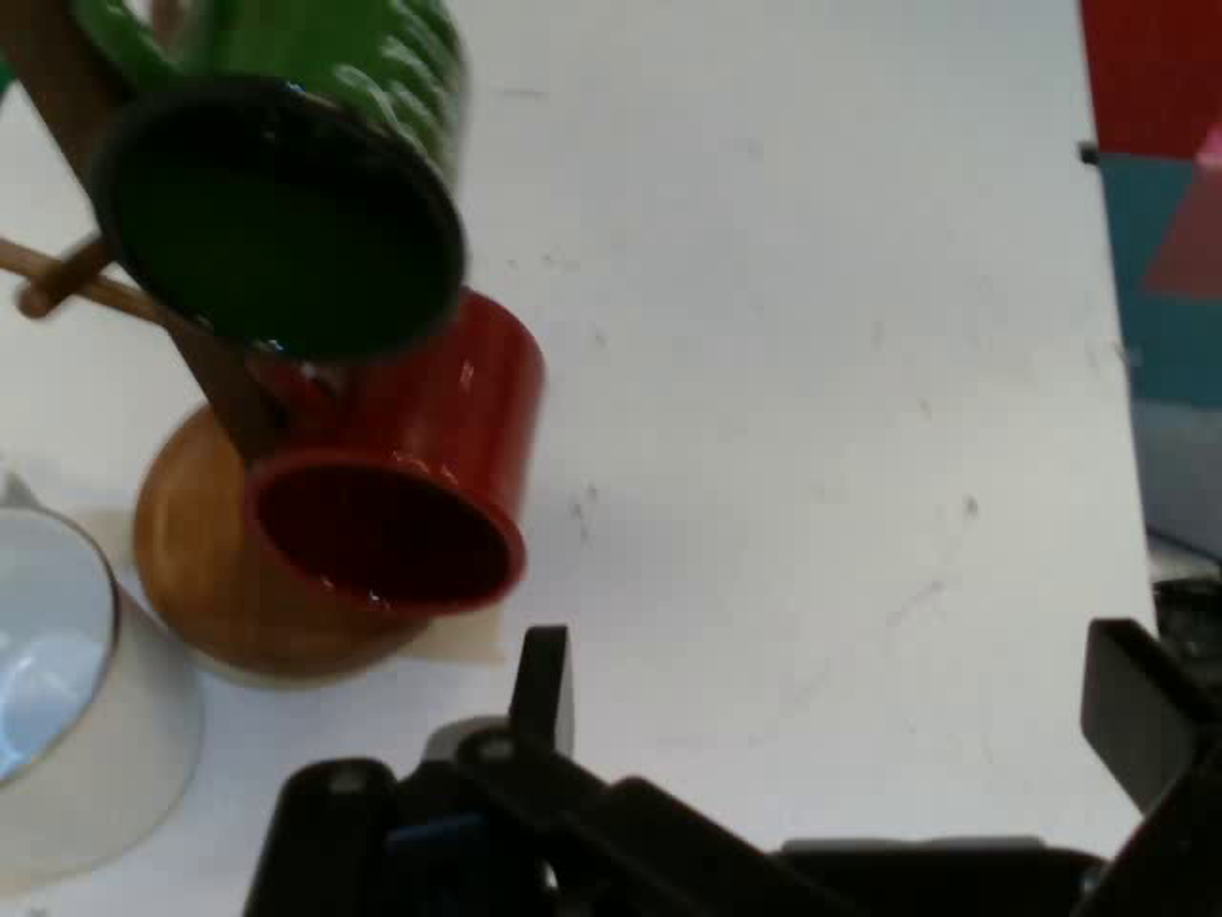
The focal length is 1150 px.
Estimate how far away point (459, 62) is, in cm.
31.2
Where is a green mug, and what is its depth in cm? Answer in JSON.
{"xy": [270, 186], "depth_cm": 29.9}
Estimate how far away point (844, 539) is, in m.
0.488
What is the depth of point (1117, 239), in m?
0.992
